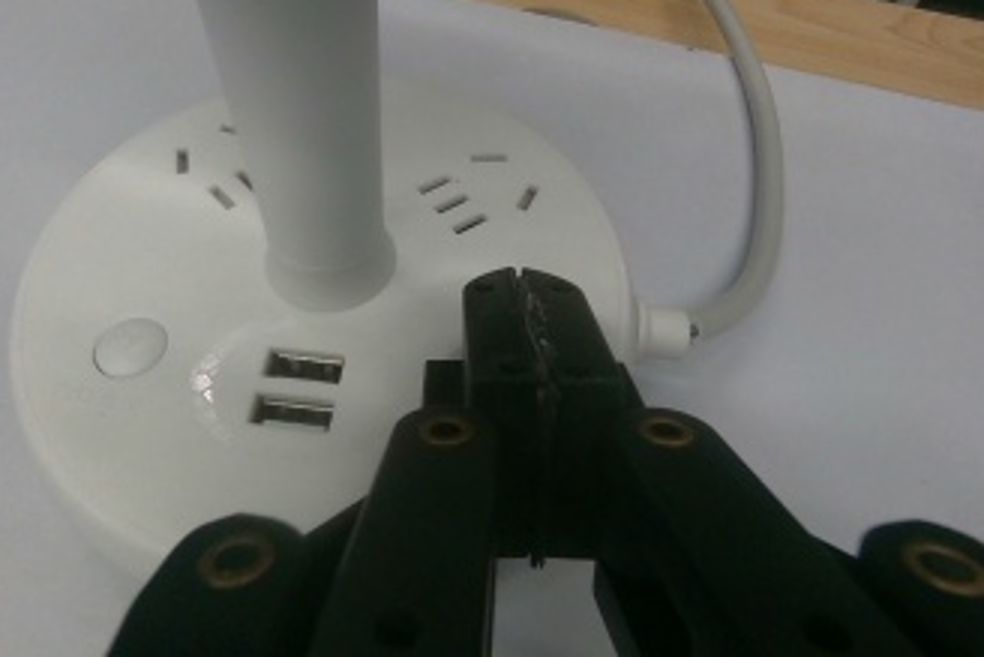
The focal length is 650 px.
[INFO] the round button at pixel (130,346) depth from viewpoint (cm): 11
